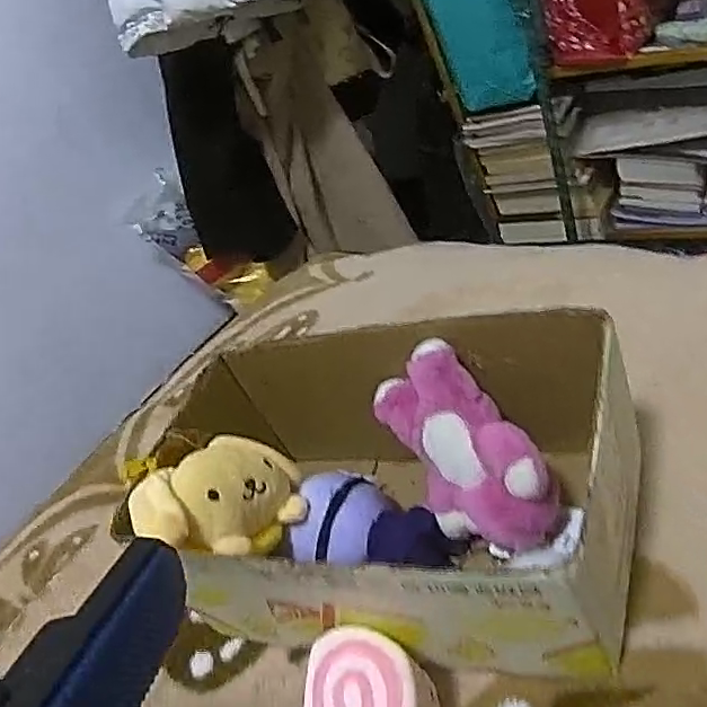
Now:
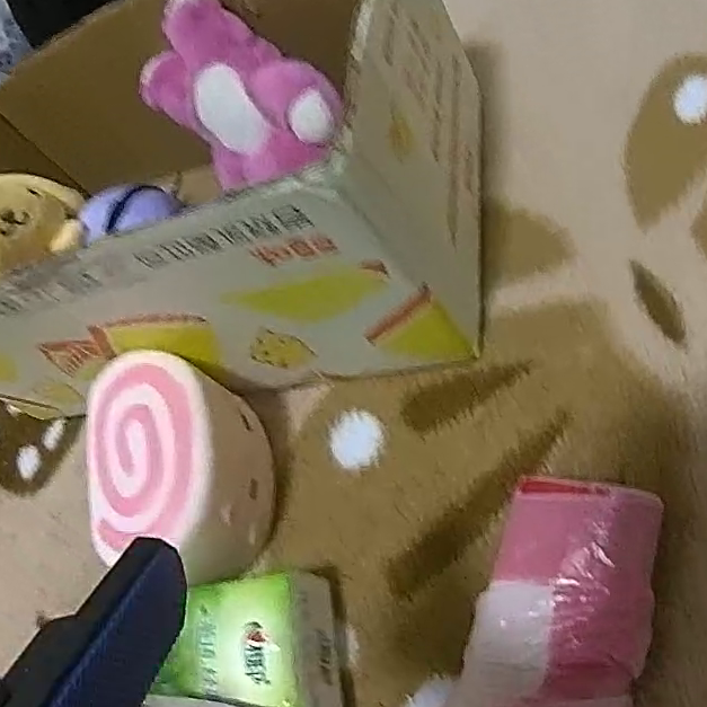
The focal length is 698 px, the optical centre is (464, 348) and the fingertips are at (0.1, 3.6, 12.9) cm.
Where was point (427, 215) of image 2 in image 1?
[607, 585]
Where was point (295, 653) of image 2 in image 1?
out of view
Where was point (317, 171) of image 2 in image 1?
[559, 572]
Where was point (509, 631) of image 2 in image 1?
out of view
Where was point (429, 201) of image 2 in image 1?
[609, 571]
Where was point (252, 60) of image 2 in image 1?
[478, 415]
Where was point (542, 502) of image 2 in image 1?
out of view
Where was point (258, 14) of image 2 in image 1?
[484, 370]
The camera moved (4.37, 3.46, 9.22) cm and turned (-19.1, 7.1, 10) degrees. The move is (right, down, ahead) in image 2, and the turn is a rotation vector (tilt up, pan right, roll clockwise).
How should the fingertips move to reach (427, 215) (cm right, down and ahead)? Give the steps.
Same point in image 1: (607, 585)
Lens distortion: too large to triangulate
Depth ≈ 20.6 cm
Right of the camera = (x − centre x) × depth / focal length = (427 − 464) × 20.6 / 698 = -1.1 cm
Down from the camera = (y − centre y) × depth / focal length = (215 − 348) × 20.6 / 698 = -3.9 cm
Offset = (right, down, depth) − fingertips = (-1.1, -3.9, 20.6) − (0.1, 3.6, 12.9) = (-1.2, -7.5, 7.7) cm
If I closed now, would that point be between the fingertips? no
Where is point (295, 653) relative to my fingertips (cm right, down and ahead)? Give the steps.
Same point in image 1: out of view, so can't triangulate
Depth ≈ 18.9 cm
Right of the camera ≈ -5.0 cm
Down from the camera ≈ 9.1 cm
Offset = (right, down, depth) − fingertips = (-5.0, 9.1, 18.9) − (0.1, 3.6, 12.9) = (-5.1, 5.5, 6.0) cm
If I closed now, would that point be between the fingertips? no
